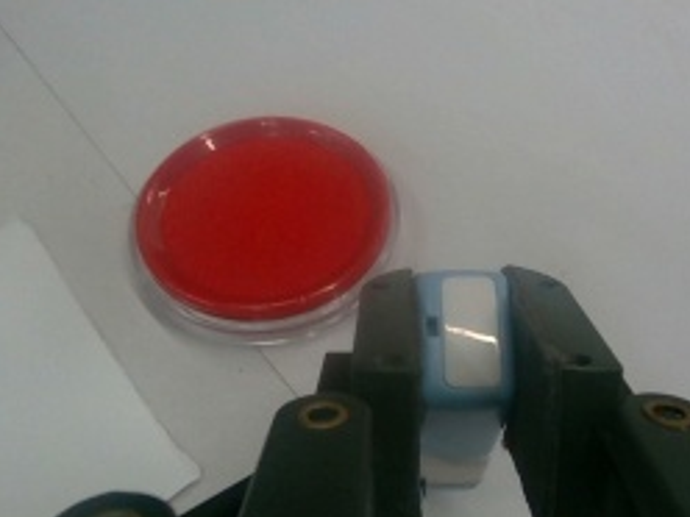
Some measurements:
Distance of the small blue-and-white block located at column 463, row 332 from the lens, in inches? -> 3.5 inches.
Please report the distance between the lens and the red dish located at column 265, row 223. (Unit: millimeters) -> 184 millimeters.
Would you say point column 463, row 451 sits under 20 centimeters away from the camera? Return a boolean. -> True
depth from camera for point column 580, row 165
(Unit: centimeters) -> 20.8 centimeters.
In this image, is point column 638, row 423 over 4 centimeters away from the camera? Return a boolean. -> True
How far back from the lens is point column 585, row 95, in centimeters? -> 22.8 centimeters.
